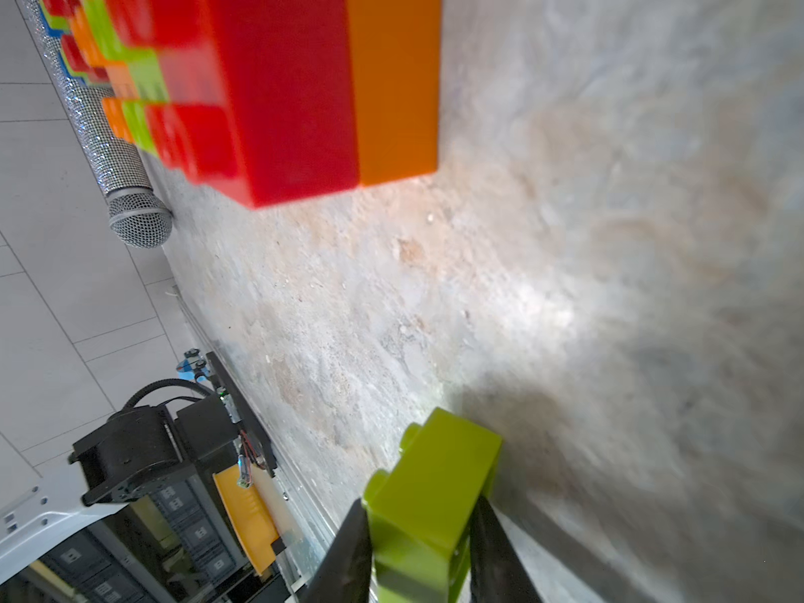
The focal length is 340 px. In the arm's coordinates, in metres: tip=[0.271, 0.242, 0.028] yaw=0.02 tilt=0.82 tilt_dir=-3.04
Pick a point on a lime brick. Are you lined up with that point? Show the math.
Lime brick: at (432, 495)
Going straight down, the gripper lands at: (461, 469)
Offset right in the picture: about 0.008 m (measured in the arm's xy plane; from this camera angle, the point appears left of the landing spot)
Offset up in the picture: about 0.019 m (measured in the arm's xy plane; from this camera angle, the point appears below the landing spot)
Picture right, in the arm's axes = (cos(yaw), sin(yaw)) = (cos(0.02), sin(0.02)) = (1.000, 0.020)
Picture up, in the arm's axes = (-sin(yaw), cos(yaw)) = (-0.020, 1.000)
Move = offset right * picture right + offset up * picture up = 0.008 * (1.000, 0.020) + 0.019 * (-0.020, 1.000) = (0.008, 0.019) m
Target = tip + move = (0.271, 0.242) + (0.008, 0.019) = (0.279, 0.261) m
Length of the move = sqrt(0.008^2 + 0.019^2) = 0.021 m
Lined up (within 0.02 m)? 0.021 >= 0.02, so no
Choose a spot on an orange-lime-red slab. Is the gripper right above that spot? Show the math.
Orange-lime-red slab: at (302, 104)
Going straight down, the gripper lands at: (461, 469)
Offset right in the picture: about -0.012 m
Offset up in the picture: about 0.092 m
Picture right, in the arm's axes = (cos(yaw), sin(yaw)) = (cos(0.02), sin(0.02)) = (1.000, 0.020)
Picture up, in the arm's axes = (-sin(yaw), cos(yaw)) = (-0.020, 1.000)
Move = offset right * picture right + offset up * picture up = -0.012 * (1.000, 0.020) + 0.092 * (-0.020, 1.000) = (-0.014, 0.092) m
Target = tip + move = (0.271, 0.242) + (-0.014, 0.092) = (0.257, 0.334) m
Length of the move = sqrt((-0.014)^2 + 0.092^2) = 0.093 m
Lined up (within 0.02 m)? 0.093 >= 0.02, so no
